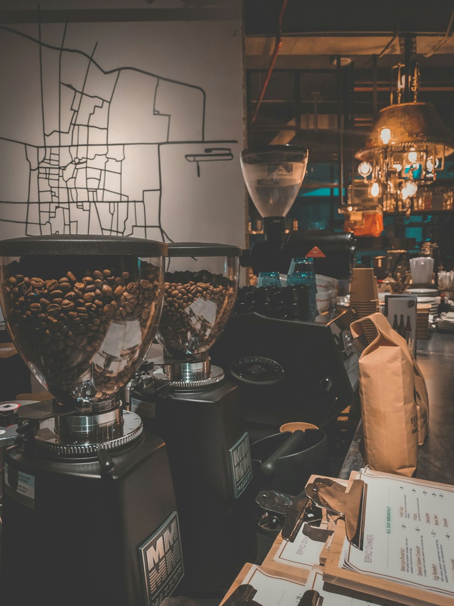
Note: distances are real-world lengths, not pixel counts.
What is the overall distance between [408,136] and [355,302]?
7.67 feet

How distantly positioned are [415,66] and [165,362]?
3893mm

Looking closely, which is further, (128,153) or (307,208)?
(307,208)

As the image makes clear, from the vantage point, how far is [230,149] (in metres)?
2.67

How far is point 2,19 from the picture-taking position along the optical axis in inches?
102

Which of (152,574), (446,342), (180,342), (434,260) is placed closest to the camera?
(152,574)

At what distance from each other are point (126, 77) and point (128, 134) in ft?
1.07

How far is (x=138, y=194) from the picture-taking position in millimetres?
2715

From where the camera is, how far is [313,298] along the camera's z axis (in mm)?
1229

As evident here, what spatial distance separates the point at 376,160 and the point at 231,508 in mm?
4424

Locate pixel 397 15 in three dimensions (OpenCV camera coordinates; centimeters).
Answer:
(112, -189, 290)

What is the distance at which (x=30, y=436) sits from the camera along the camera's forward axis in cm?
52

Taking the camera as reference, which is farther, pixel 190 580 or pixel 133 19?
pixel 133 19

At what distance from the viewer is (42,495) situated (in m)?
0.47

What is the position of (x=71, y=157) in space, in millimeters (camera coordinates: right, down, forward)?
(-960, -894, 2713)

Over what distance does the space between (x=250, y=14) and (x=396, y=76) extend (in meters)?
2.87

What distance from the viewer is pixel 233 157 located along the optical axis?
2676 millimetres

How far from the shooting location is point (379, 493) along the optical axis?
67 cm

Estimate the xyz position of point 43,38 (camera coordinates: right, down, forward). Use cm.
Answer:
(-109, -157, 261)

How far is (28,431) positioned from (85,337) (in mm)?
126

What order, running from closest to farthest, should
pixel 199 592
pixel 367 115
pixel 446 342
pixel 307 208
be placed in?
pixel 199 592, pixel 446 342, pixel 367 115, pixel 307 208

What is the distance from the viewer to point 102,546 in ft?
1.47

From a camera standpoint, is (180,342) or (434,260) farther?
(434,260)
